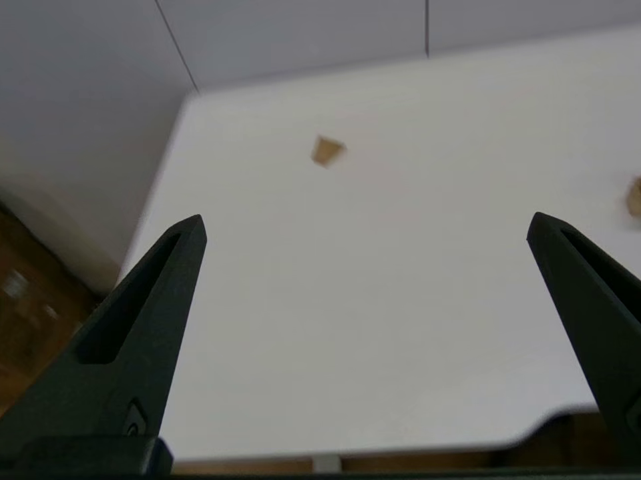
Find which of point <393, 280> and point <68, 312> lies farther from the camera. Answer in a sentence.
From the camera's viewpoint, the farther of point <393, 280> and point <68, 312> is point <68, 312>.
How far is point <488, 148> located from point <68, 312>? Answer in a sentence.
Point <488, 148> and point <68, 312> sit about 124.8 centimeters from each other.
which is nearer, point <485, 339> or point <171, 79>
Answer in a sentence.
Between point <485, 339> and point <171, 79>, the one that comes first in depth is point <485, 339>.
